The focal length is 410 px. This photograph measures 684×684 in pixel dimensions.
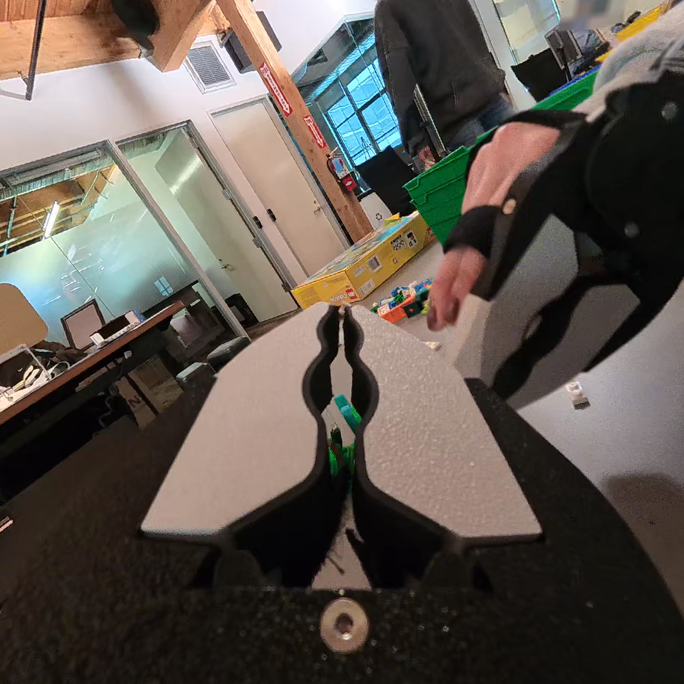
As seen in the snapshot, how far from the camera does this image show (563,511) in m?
0.07

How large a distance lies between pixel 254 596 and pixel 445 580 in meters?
0.03

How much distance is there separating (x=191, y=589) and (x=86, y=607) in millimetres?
13

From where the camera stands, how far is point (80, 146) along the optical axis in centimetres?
367.7

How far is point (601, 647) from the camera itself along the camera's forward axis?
51 mm

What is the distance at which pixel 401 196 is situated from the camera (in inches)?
94.44

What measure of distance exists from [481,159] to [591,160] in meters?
0.07

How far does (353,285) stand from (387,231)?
0.620 feet

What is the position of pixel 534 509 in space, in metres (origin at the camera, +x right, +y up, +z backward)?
(0.031, -0.027, -0.067)

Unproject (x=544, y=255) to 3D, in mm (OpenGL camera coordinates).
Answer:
(80, 34, -162)

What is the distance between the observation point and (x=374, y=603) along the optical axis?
0.05 metres

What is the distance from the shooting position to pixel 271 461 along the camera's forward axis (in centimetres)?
7.5

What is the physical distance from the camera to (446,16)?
1488 millimetres

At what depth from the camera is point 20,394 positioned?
1537mm

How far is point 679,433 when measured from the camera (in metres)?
0.19

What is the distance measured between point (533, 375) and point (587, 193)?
75 millimetres

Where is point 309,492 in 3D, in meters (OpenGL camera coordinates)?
(-0.005, -0.025, -0.070)

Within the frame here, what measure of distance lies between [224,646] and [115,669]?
12mm
